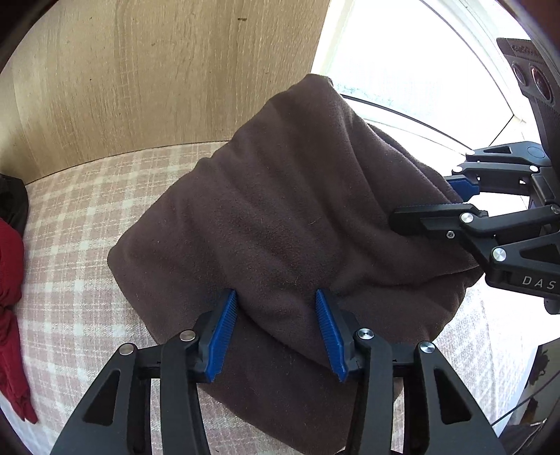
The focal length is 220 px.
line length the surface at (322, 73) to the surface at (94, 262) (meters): 0.504
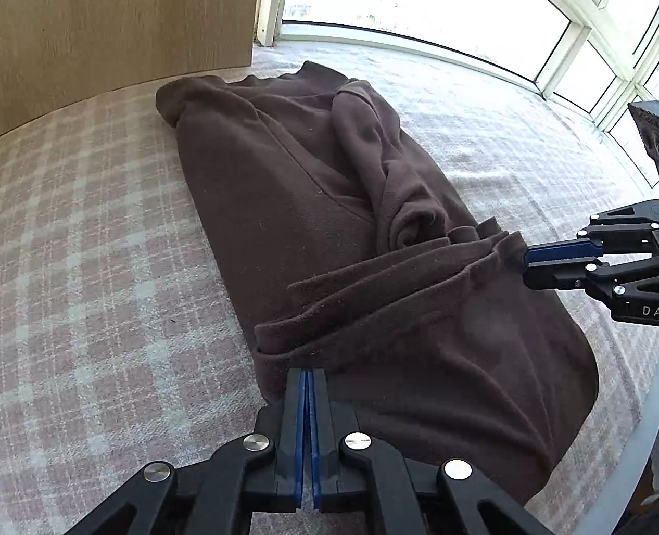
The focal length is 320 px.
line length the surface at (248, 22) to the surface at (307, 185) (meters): 0.265
